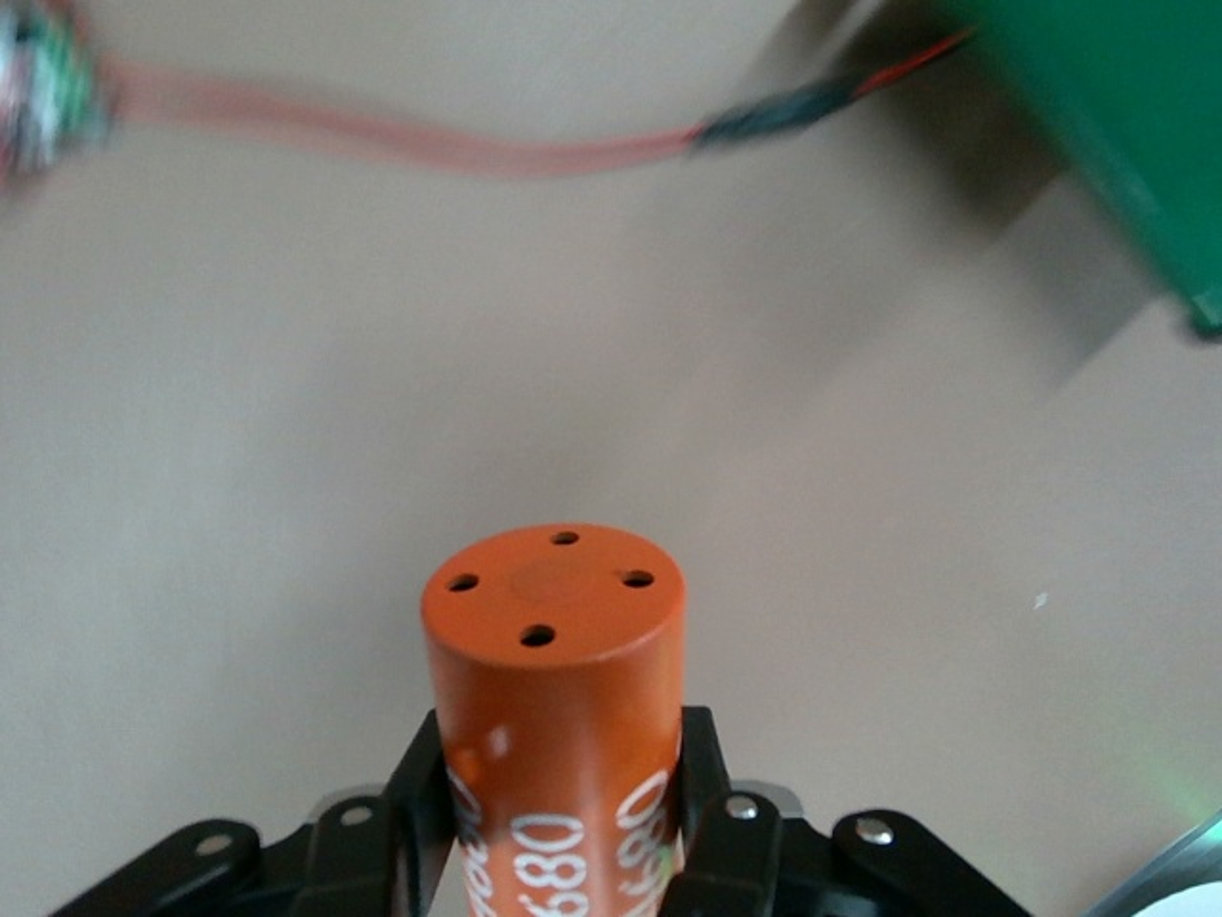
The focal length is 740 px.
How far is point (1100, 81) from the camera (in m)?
0.206
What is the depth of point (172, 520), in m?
0.287
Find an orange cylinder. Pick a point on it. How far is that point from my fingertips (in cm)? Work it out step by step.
Where the fingertips would meet: at (570, 746), depth ≈ 16.4 cm
Orange cylinder: at (554, 621), depth ≈ 11.4 cm
Ahead = object depth - fingertip depth = 11.4 - 16.4 = -5.0 cm
Right of the fingertips ≈ 0.1 cm
Down from the fingertips ≈ -3.8 cm
Straight-line distance = √(ahead² + right² + down²) = √((-5.0)² + 0.1² + (-3.8)²) = 6.3 cm
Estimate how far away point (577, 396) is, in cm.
29.0
